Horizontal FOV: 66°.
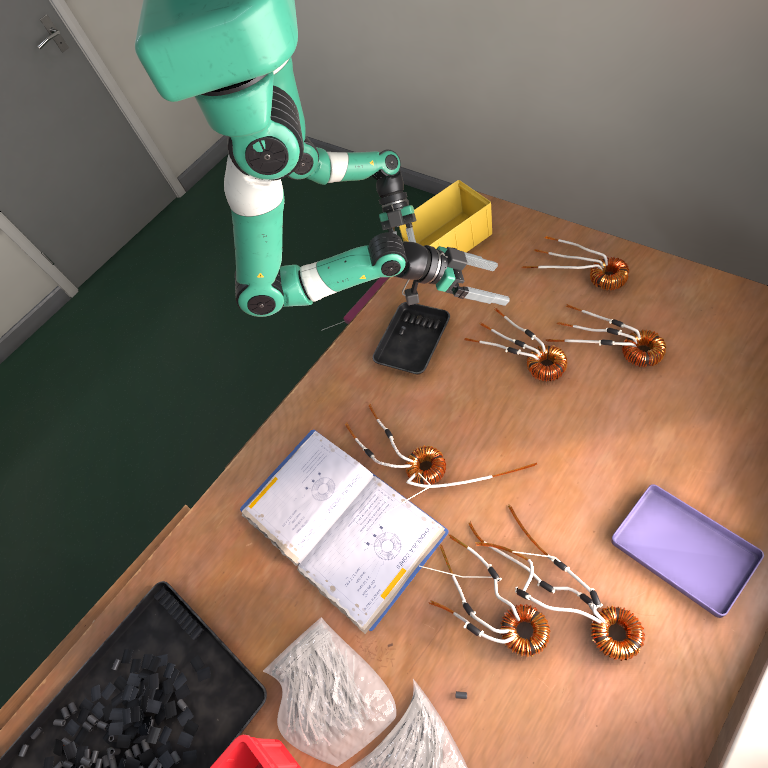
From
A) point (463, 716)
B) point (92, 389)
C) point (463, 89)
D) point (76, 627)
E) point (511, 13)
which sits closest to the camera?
point (463, 716)

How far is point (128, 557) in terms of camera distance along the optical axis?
2340 millimetres

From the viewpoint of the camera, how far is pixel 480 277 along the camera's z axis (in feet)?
5.63

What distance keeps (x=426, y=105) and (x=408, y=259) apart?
1.86 m

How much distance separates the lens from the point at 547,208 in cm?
263.6

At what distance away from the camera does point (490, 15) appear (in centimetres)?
207.8

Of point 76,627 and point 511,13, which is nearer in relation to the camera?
point 76,627

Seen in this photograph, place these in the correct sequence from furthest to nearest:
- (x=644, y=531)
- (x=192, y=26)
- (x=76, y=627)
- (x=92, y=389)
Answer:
(x=92, y=389) → (x=76, y=627) → (x=644, y=531) → (x=192, y=26)

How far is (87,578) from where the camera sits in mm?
2331

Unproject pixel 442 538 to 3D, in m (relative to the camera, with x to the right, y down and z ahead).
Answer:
(0.133, 0.351, 1.342)

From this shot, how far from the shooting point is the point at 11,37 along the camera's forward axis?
8.331ft

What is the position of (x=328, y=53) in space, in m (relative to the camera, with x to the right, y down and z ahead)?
(-0.257, -1.533, 2.737)

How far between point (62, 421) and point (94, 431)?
207mm

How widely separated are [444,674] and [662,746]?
0.41 meters

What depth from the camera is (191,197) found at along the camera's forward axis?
3.48 m

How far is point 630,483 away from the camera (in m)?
1.31

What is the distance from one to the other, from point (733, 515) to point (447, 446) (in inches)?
24.72

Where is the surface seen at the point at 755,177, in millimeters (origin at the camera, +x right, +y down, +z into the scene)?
(1220, -678, 1938)

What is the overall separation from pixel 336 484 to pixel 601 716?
0.72m

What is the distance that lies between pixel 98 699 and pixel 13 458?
71.51 inches

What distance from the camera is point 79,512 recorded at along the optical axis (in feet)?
8.21

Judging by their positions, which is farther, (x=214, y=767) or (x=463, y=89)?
(x=463, y=89)

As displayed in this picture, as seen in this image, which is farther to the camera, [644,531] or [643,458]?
[643,458]
